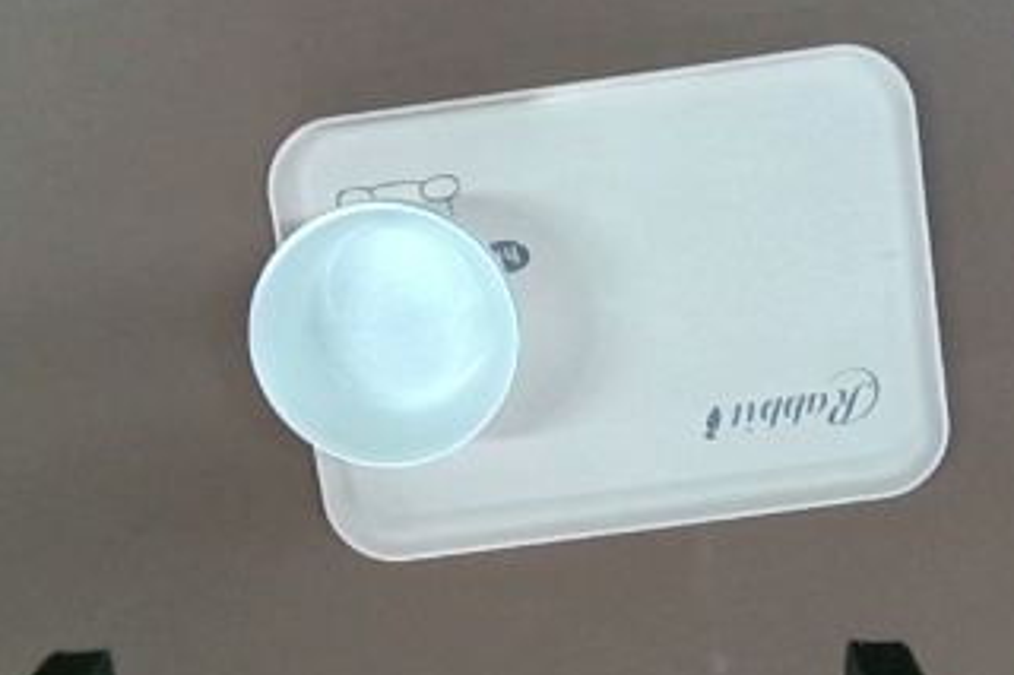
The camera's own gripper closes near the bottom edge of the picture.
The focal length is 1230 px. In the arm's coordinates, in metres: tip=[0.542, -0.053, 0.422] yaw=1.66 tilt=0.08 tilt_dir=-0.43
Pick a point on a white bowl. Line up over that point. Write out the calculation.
White bowl: at (381, 308)
Spot straight below the gripper: (577, 196)
Error right in the picture ~ -0.093 m
Error up in the picture ~ -0.050 m
Picture right, in the arm's axes = (cos(yaw), sin(yaw)) = (cos(1.66), sin(1.66)) = (-0.089, 0.996)
Picture up, in the arm's axes = (-sin(yaw), cos(yaw)) = (-0.996, -0.089)
Move = error right * picture right + error up * picture up = -0.093 * (-0.089, 0.996) + (-0.050) * (-0.996, -0.089) = (0.058, -0.088) m
Target = tip + move = (0.542, -0.053) + (0.058, -0.088) = (0.600, -0.141) m
Length of the move = sqrt(0.058**2 + (-0.088)**2) = 0.105 m
Lined up already (within 0.02 m)? 0.105 >= 0.02, so no
